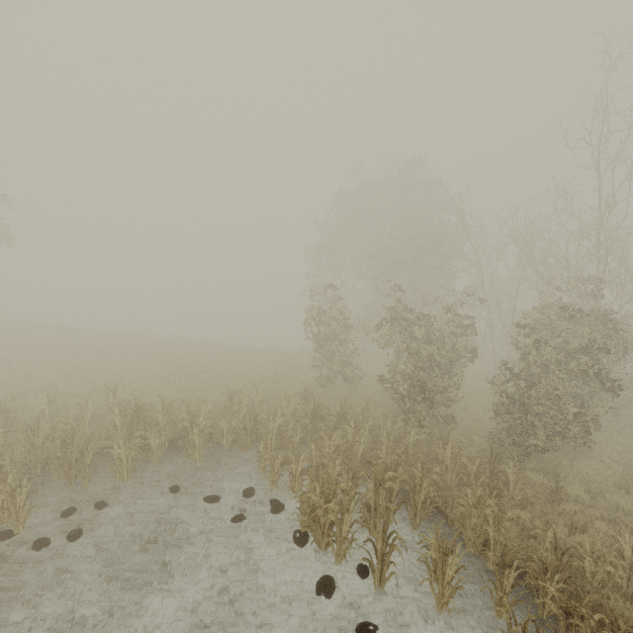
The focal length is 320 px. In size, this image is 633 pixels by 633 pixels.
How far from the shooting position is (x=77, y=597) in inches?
244

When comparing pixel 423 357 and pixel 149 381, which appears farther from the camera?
pixel 149 381

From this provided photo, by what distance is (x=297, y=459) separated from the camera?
9.24 metres

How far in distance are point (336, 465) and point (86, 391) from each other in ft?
41.4

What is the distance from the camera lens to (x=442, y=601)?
6.27 meters

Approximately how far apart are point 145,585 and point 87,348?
19905 millimetres

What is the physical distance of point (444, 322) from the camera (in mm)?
14984

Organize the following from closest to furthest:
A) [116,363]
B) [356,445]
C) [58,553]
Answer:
[58,553], [356,445], [116,363]

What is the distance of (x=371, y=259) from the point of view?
24234 millimetres

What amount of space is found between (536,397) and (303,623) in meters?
9.74

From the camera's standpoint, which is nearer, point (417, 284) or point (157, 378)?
point (157, 378)

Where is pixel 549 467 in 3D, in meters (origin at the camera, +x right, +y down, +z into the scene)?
(8.00, 5.18, 10.87)

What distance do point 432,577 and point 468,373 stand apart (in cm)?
1740

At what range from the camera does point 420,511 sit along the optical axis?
9.02 meters

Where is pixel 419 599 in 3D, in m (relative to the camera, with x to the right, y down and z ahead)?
(2.19, 5.99, 6.69)

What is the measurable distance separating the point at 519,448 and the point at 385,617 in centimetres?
920

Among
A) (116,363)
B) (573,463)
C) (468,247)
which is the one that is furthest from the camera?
(468,247)

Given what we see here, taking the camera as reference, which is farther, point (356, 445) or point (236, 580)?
point (356, 445)

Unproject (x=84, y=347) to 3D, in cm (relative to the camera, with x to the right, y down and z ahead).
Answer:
(-1600, 215, 2183)

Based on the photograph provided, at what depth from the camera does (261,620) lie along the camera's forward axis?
6086 millimetres

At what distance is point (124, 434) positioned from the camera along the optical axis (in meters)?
9.06
